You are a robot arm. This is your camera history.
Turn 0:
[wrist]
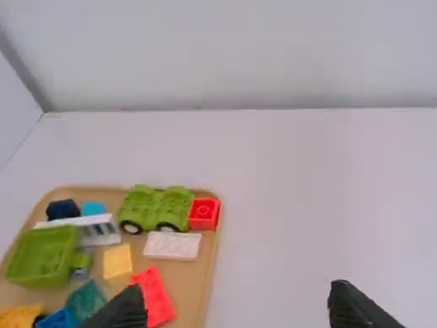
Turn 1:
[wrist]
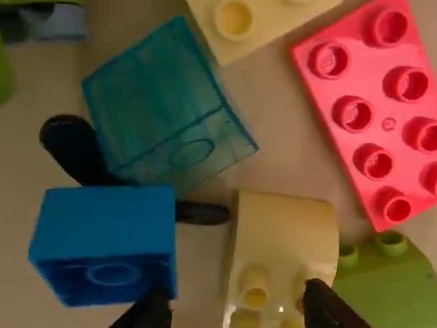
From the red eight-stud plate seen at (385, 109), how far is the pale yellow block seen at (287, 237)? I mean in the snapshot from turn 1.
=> 45 millimetres
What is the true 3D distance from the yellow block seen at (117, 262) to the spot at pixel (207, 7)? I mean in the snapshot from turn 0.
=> 363 millimetres
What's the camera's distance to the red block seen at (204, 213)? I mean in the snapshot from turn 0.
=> 399 millimetres
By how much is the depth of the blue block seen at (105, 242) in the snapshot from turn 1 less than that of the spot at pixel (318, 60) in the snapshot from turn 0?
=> 421 millimetres
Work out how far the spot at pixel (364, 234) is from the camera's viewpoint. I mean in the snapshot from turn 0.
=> 367 millimetres
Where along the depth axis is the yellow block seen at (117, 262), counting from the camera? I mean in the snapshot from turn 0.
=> 375 millimetres
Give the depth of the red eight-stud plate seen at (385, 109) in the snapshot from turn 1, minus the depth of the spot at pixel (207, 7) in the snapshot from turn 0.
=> -387 millimetres
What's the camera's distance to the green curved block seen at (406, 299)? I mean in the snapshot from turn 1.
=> 94 millimetres
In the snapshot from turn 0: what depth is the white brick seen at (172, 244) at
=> 386 millimetres
